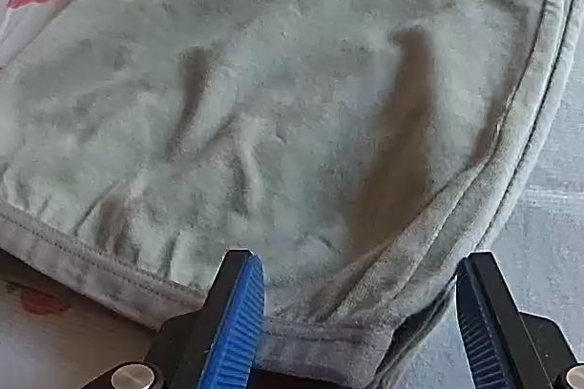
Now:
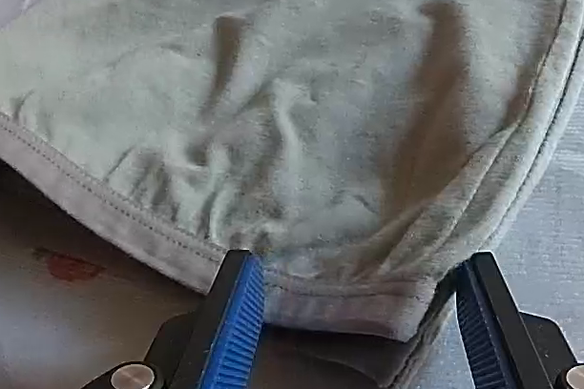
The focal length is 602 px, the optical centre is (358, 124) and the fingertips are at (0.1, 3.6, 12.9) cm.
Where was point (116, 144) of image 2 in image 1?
[83, 192]
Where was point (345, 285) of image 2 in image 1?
[303, 327]
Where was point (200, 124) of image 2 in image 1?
[165, 162]
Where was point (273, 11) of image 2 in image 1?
[241, 41]
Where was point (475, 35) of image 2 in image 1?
[444, 67]
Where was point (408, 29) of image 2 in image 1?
[378, 59]
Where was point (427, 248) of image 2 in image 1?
[385, 293]
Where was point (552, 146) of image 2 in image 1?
[520, 183]
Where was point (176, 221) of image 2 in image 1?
[136, 263]
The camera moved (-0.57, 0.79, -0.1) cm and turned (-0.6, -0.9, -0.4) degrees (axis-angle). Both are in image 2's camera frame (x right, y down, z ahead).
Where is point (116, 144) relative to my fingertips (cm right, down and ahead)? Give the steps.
Same point in image 1: (83, 192)
Lens distortion: too large to triangulate
Depth ≈ 16.1 cm
Right of the camera ≈ -6.9 cm
Down from the camera ≈ 0.6 cm
Offset = (right, down, depth) − fingertips = (-6.9, 0.6, 16.1) − (0.1, 3.6, 12.9) = (-7.0, -3.0, 3.2) cm
Between the fingers? no
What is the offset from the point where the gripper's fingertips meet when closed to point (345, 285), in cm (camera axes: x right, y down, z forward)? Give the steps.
Same point in image 1: (303, 327)
Lens distortion: too large to triangulate
Depth ≈ 12.5 cm
Right of the camera = (x − centre x) × depth ÷ focal length = (345 − 358) × 12.5 ÷ 602 = -0.3 cm
Down from the camera = (y − centre y) × depth ÷ focal length = (285 − 124) × 12.5 ÷ 602 = 3.3 cm
Offset = (right, down, depth) − fingertips = (-0.3, 3.3, 12.5) − (0.1, 3.6, 12.9) = (-0.4, -0.3, -0.4) cm
Between the fingers? yes
